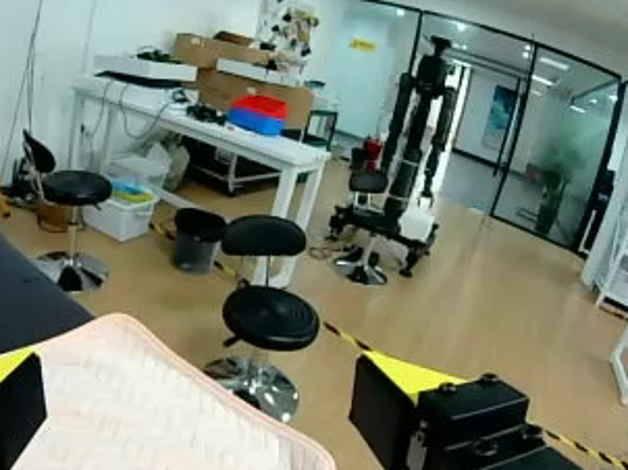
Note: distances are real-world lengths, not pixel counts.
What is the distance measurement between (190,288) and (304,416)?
2.675 feet

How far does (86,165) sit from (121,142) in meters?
0.281

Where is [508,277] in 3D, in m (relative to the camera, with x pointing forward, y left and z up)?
(3.190, -1.543, -0.338)

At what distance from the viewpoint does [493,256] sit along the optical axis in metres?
3.511

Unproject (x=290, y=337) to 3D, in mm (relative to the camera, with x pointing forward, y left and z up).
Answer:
(1246, 62, -296)

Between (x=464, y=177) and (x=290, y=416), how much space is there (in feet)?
12.161

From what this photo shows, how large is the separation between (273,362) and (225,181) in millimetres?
1646

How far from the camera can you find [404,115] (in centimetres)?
269.1

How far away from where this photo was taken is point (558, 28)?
142.01 inches

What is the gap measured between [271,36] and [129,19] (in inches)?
63.43

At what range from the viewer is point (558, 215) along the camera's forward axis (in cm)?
403.4

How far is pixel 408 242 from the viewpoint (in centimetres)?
273.6

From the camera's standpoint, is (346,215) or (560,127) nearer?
(346,215)

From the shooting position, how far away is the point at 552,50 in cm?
368.3

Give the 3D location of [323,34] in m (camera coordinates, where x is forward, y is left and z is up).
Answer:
(4.460, -0.187, 2.169)

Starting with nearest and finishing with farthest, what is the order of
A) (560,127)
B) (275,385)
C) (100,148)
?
(275,385)
(100,148)
(560,127)

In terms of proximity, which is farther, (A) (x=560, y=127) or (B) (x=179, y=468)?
(A) (x=560, y=127)

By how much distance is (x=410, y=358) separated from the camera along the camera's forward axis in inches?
77.10

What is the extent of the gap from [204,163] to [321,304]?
4.743ft

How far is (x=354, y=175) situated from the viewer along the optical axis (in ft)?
8.403

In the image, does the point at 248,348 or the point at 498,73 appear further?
the point at 498,73

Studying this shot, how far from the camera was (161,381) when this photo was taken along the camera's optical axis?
0.428 metres

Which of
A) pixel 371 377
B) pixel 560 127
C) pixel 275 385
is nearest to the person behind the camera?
pixel 371 377
